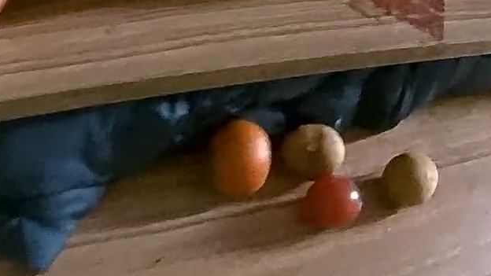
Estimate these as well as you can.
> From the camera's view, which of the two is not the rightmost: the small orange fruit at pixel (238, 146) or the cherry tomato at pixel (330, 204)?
The small orange fruit
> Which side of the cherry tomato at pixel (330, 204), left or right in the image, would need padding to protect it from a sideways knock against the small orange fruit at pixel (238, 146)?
Left
